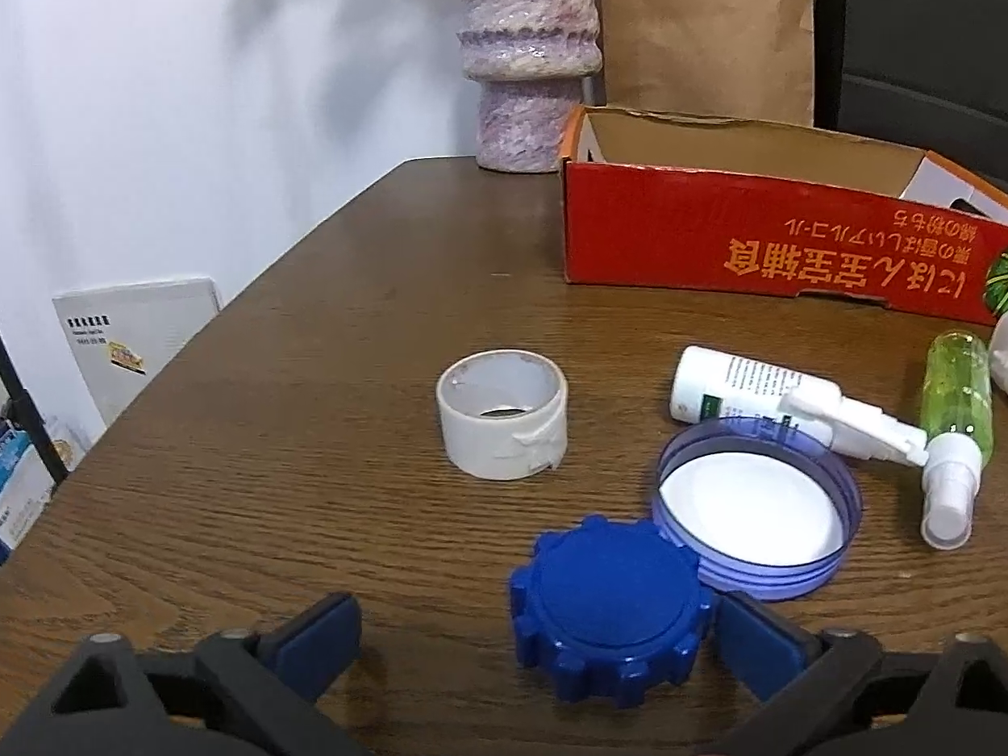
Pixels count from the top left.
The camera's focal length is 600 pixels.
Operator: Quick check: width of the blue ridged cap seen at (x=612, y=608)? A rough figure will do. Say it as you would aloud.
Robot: Five centimetres
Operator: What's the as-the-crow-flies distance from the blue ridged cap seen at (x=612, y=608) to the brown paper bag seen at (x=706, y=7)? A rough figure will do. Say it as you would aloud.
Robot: Fifty-five centimetres
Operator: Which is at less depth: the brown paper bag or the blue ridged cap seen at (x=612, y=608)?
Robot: The blue ridged cap
